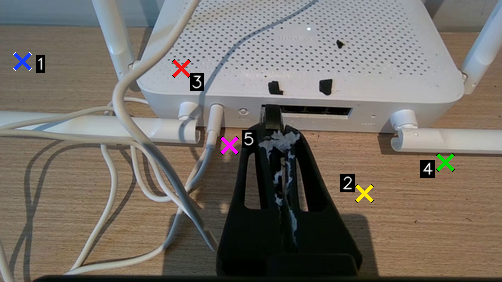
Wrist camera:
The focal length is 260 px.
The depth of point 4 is 0.163 m.
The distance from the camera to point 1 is 0.220 m.
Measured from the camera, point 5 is 0.172 m away.
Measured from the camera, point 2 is 0.153 m away.
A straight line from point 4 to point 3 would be 0.178 m long.
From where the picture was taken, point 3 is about 0.158 m away.
